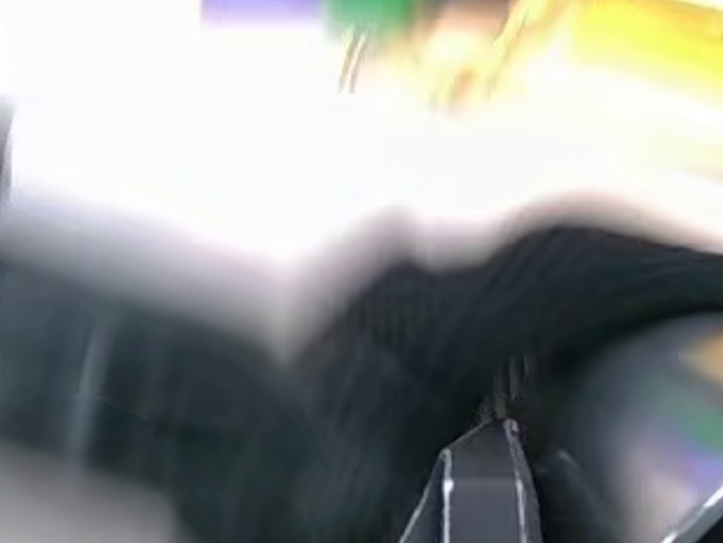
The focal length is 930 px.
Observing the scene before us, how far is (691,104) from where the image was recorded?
1.069ft

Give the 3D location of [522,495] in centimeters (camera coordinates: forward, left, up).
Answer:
(7.2, -1.3, -1.8)

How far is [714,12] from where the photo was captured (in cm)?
30.8

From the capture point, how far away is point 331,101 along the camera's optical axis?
0.402 meters

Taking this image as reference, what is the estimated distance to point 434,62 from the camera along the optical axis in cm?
37.1

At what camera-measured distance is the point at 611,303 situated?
0.307 feet

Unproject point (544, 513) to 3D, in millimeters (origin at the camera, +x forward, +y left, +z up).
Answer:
(75, -15, -20)

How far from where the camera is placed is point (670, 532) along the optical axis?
0.061 meters

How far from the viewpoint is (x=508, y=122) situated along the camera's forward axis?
370 mm

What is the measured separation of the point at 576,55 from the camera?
0.343 meters

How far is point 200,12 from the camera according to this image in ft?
1.523

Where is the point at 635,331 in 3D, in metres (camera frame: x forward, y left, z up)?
(0.091, -0.027, -0.006)
